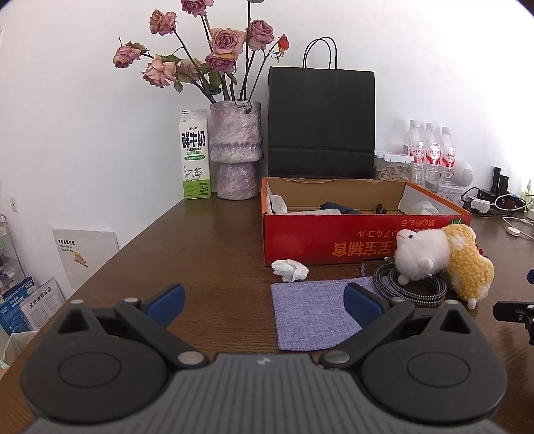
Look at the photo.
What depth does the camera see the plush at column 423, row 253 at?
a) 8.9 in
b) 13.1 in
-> a)
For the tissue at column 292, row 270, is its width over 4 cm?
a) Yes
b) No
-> b)
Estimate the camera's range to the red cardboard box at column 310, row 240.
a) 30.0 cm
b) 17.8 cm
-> a)
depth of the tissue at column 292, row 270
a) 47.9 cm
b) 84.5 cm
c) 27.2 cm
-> c)
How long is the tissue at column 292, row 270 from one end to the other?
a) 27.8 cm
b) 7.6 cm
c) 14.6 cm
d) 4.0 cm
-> d)
